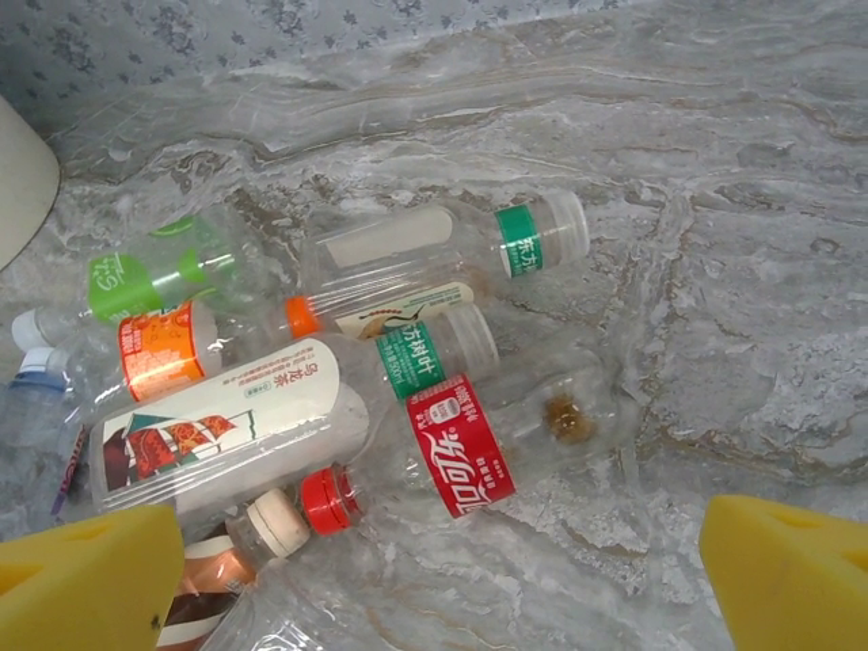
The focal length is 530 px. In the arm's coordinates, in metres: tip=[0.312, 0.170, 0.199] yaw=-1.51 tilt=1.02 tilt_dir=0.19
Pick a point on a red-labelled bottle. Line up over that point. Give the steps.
Red-labelled bottle: at (461, 442)
Where the gripper would land: (526, 606)
Offset right in the image: about -0.016 m
Offset up in the image: about 0.058 m
Image right, in the arm's axes = (cos(yaw), sin(yaw)) = (cos(-1.51), sin(-1.51)) = (0.061, -0.998)
Image up, in the arm's axes = (-sin(yaw), cos(yaw)) = (0.998, 0.061)
Move = offset right * image right + offset up * image up = -0.016 * (0.061, -0.998) + 0.058 * (0.998, 0.061) = (0.057, 0.020) m
Goal = tip + move = (0.312, 0.170) + (0.057, 0.020) = (0.369, 0.190) m
Length of the move = sqrt(0.057^2 + 0.020^2) = 0.060 m
Lined up to begin with (within 0.02 m)? 0.060 >= 0.02, so no
